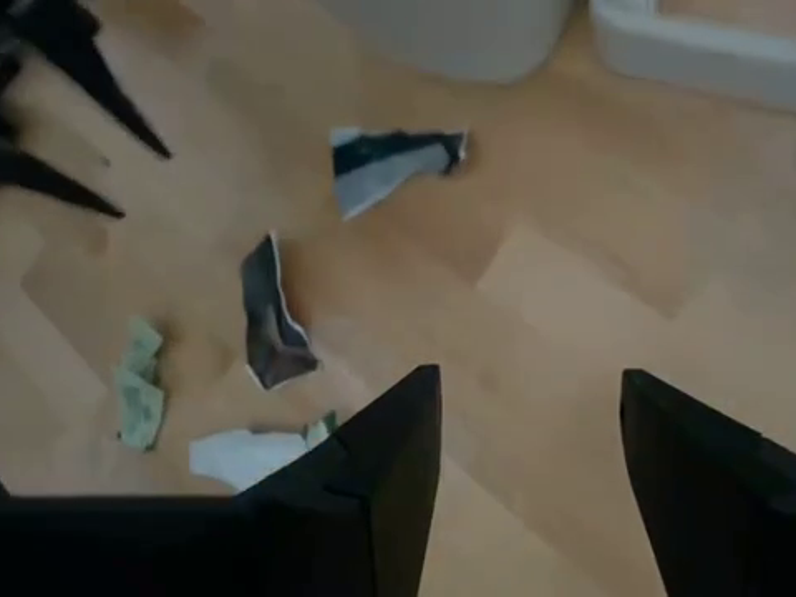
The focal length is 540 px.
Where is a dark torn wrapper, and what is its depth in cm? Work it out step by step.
Position in the image: (281, 359)
Opposite edges: (247, 258), (288, 381)
Apparent span = √((288 − 247)² + (381 − 258)²) = 130 px
Real span ≈ 9.0 cm
Depth = focal length × real span / apparent span = 540 × 9.0 / 130 = 37.4 cm
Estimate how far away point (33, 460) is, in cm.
40.4
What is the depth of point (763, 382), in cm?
26.3
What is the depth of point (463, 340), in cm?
31.4
